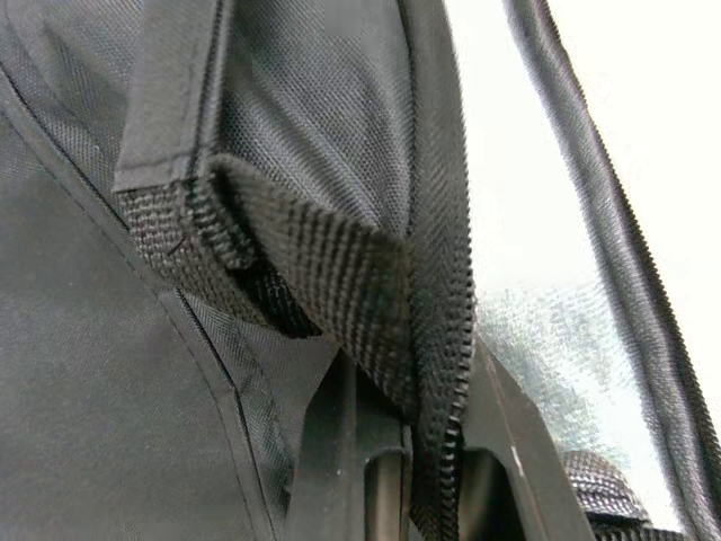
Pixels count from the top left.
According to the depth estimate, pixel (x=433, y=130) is 3.2 in from the camera.
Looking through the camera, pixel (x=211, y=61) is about 2.7 in away.
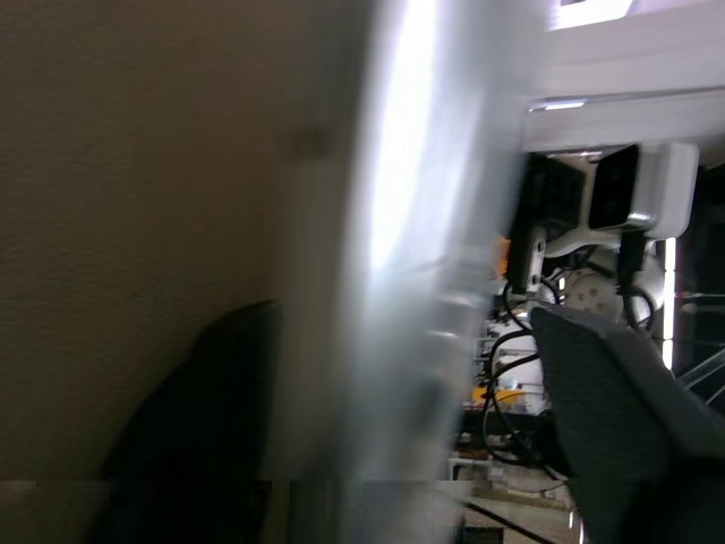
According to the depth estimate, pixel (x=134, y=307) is 2.9 in from the camera.
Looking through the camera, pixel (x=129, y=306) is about 2.9 in away.
